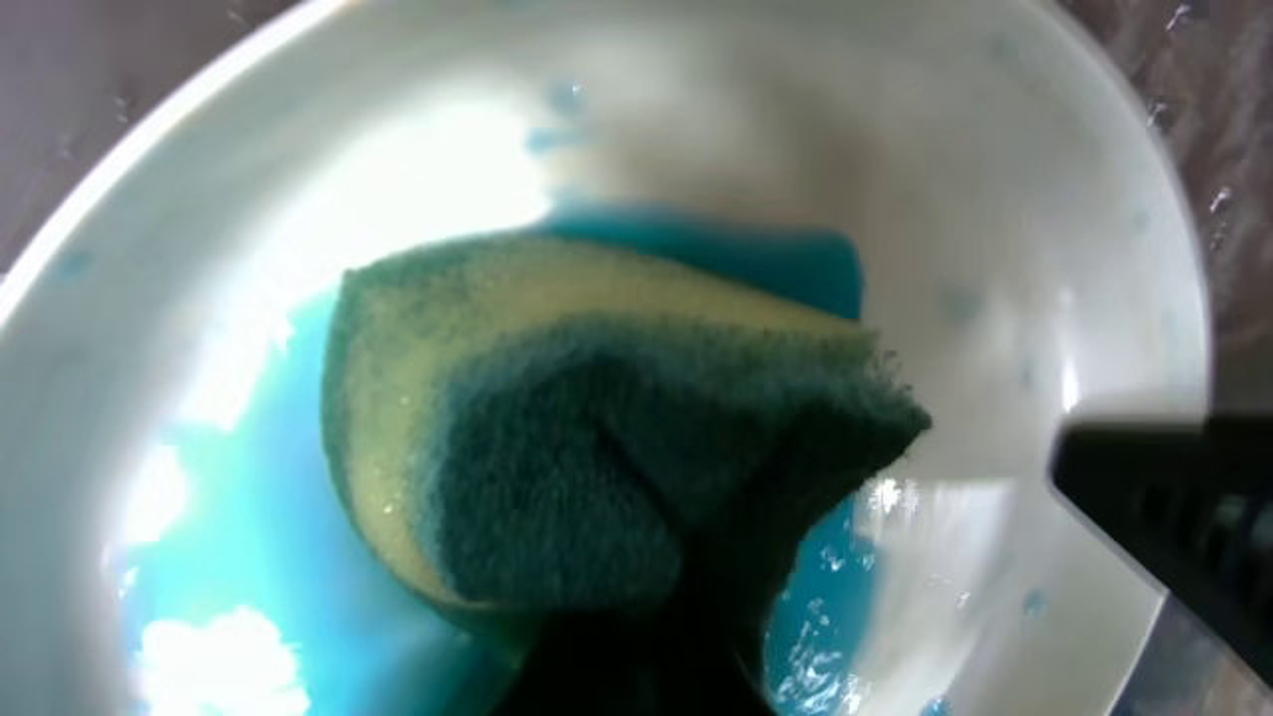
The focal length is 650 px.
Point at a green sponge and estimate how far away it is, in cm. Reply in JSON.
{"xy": [599, 408], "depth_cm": 8.0}
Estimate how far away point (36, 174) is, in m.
0.067
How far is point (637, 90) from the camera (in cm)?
8.2
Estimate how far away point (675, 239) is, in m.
0.090
